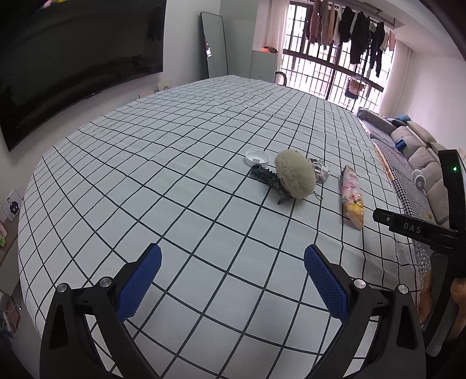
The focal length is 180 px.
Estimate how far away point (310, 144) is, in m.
0.367
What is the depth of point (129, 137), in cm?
32.3
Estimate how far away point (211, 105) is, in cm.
47.3
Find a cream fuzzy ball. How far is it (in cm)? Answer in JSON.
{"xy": [296, 173], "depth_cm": 19.6}
